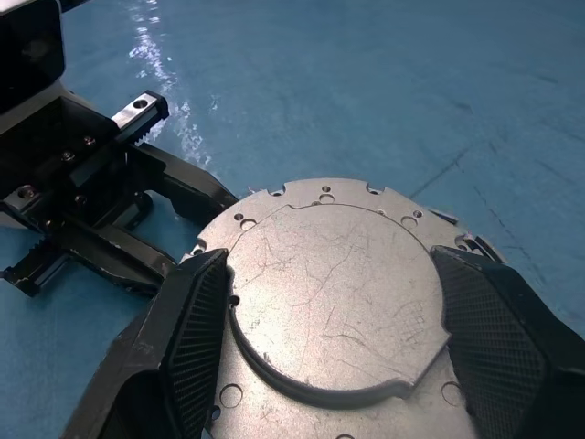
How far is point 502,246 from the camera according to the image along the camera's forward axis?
152mm

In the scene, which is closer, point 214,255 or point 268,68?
point 214,255

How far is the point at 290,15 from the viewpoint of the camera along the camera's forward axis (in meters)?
0.335

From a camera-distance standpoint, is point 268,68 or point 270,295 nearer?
point 270,295

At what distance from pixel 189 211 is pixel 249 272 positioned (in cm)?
6.9

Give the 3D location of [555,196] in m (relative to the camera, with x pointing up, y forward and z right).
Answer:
(0.012, 0.168, 0.126)

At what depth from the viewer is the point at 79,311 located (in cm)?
14.4

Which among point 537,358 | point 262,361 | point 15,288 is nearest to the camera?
point 537,358

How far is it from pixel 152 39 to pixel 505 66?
0.970 feet

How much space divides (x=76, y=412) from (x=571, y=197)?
0.669ft

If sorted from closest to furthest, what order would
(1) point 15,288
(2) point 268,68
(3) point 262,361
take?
1. (3) point 262,361
2. (1) point 15,288
3. (2) point 268,68

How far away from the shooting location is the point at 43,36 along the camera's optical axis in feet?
0.353

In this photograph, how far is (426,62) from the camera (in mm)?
255

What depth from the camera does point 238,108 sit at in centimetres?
23.9

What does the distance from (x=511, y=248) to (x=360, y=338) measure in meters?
0.103

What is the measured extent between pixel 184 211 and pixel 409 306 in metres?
0.106

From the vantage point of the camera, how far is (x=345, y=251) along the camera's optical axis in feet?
0.329

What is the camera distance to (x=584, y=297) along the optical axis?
134mm

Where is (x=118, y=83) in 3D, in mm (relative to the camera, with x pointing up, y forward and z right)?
(108, 281, -132)

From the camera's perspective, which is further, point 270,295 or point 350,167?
point 350,167

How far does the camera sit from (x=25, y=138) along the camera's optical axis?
0.125 m

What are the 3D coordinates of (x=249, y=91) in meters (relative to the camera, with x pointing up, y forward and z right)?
(0.092, 0.253, -0.026)

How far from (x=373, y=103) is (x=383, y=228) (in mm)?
149
